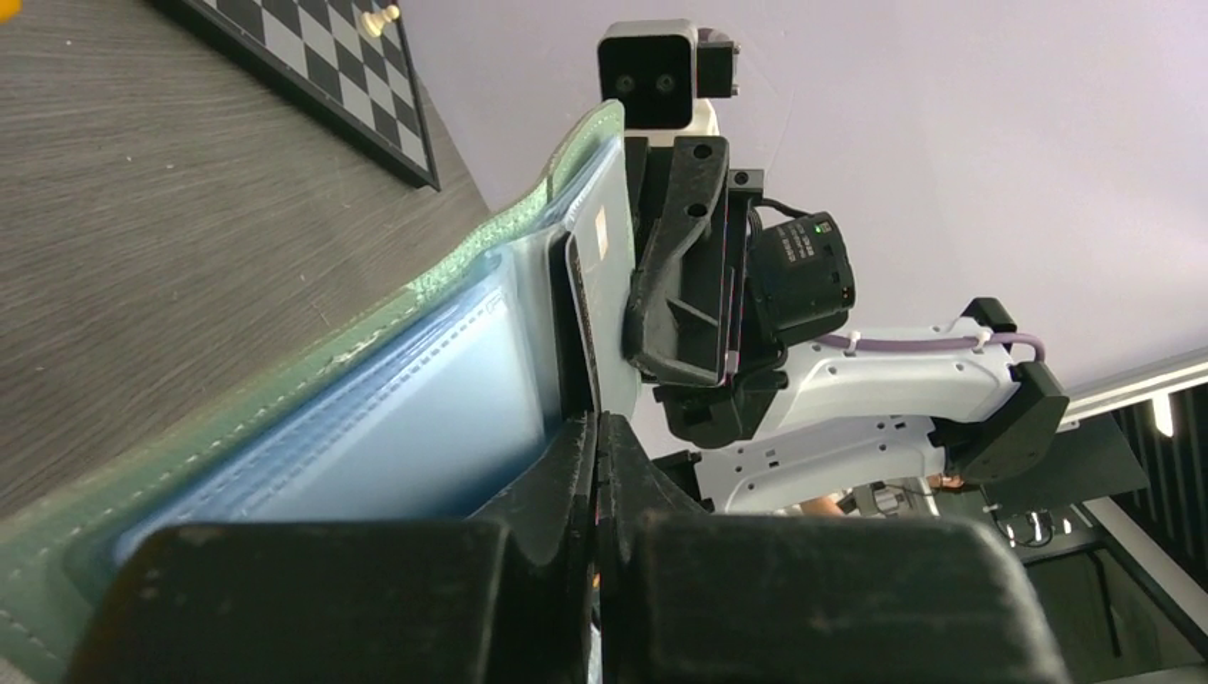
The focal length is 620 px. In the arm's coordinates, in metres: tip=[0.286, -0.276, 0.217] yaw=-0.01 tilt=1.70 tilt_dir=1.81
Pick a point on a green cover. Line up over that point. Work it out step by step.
Green cover: at (51, 584)
Where the gripper would land: (47, 643)
Error right in the picture ~ -0.064 m
Error up in the picture ~ -0.078 m (measured parallel to the ground, though from here the point appears above the landing spot)
Picture right, in the arm's axes = (cos(yaw), sin(yaw)) = (cos(-0.01), sin(-0.01)) = (1.000, -0.010)
Picture up, in the arm's axes = (-sin(yaw), cos(yaw)) = (0.010, 1.000)
Move = error right * picture right + error up * picture up = -0.064 * (1.000, -0.010) + (-0.078) * (0.010, 1.000) = (-0.065, -0.077) m
New position = tip + move = (0.286, -0.276) + (-0.065, -0.077) = (0.221, -0.353) m
Distance to move = sqrt((-0.065)**2 + (-0.077)**2) = 0.101 m
Already lined up (within 0.02 m)? 0.101 >= 0.02, so no
